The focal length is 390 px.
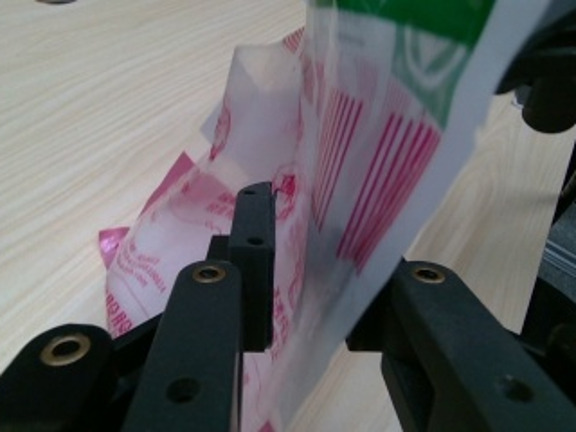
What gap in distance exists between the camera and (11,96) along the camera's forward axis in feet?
0.954

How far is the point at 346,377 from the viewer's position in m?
0.202

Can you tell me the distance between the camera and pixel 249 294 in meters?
0.087

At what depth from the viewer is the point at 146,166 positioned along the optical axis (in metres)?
0.269

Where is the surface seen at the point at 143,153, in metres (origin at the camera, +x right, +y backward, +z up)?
(-0.104, -0.276, 0.045)

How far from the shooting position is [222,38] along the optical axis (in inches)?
15.89

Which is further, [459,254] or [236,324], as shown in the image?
[459,254]

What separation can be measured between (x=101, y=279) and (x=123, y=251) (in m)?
0.019

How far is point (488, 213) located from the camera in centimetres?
30.2

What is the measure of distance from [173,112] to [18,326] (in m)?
0.191

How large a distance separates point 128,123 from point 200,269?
0.829ft

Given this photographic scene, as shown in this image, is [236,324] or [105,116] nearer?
[236,324]

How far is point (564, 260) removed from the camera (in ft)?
3.928

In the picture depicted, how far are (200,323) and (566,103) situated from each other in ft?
0.634

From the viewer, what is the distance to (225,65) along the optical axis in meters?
0.371

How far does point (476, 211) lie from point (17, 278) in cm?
30.5

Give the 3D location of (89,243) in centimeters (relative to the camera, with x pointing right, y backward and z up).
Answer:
(-11.6, -22.2, -1.6)

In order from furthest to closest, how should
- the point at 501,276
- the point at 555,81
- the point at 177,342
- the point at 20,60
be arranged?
the point at 20,60, the point at 501,276, the point at 555,81, the point at 177,342

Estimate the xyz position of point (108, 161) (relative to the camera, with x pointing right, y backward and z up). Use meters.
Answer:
(-0.125, -0.266, 0.038)

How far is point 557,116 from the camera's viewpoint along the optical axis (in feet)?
0.613

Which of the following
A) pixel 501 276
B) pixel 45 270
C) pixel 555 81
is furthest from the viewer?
pixel 501 276

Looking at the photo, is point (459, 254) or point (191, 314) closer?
point (191, 314)

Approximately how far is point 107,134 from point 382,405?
25.4cm
